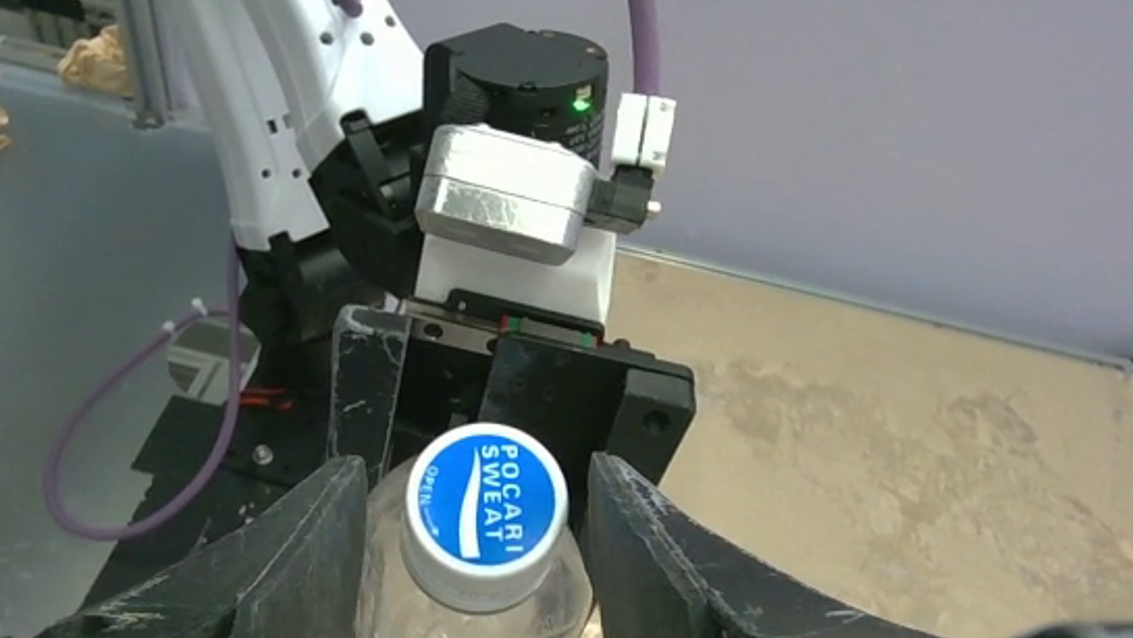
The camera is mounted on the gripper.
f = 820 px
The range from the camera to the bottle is 15.0 cm.
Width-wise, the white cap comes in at 2.8 cm.
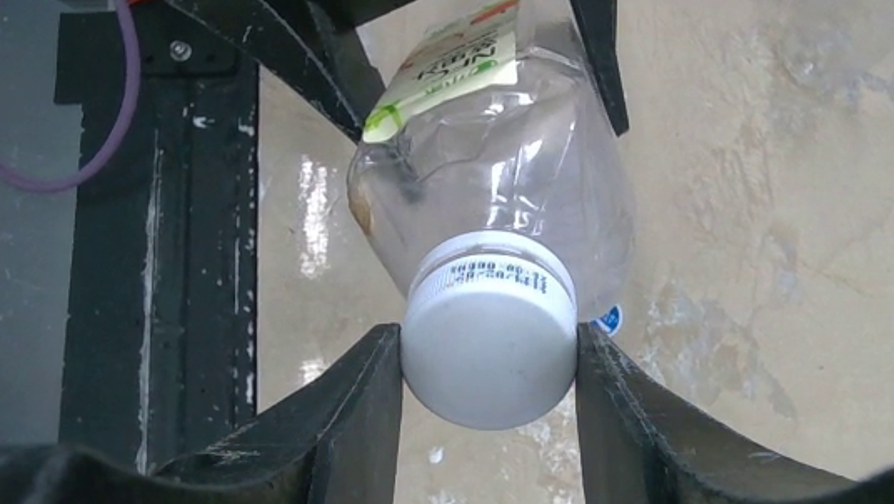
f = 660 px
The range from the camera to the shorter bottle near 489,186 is 16.9 cm.
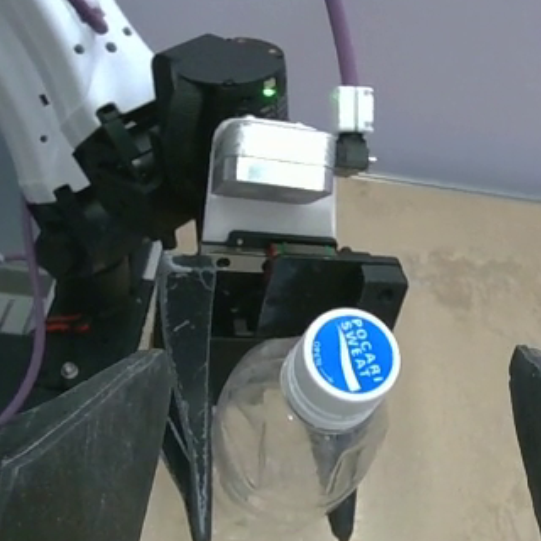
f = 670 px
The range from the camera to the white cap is 18.5 cm.
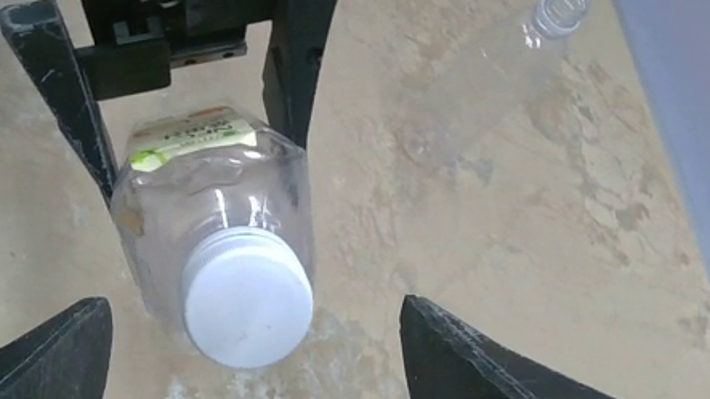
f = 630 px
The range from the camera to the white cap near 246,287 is 18.1 cm.
